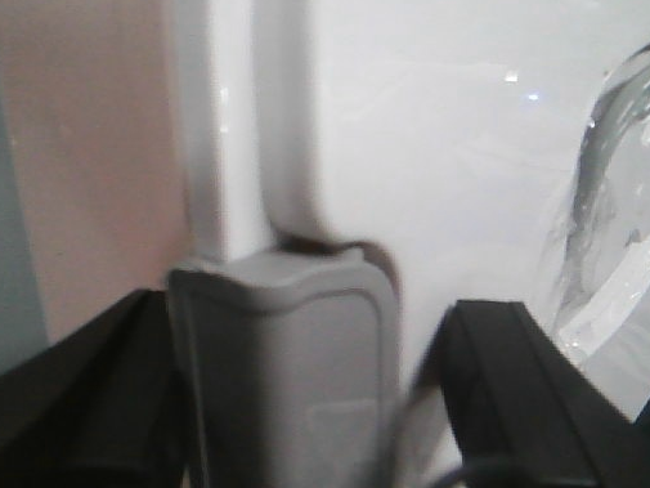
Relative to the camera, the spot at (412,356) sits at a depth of 11.4 cm.
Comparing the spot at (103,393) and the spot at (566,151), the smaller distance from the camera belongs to the spot at (103,393).
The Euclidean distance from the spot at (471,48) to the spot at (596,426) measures 6.4 cm.
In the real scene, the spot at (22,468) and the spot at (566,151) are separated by 13.4 cm, point to point.
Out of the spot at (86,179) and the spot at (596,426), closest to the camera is the spot at (596,426).
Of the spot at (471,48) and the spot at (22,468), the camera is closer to the spot at (22,468).
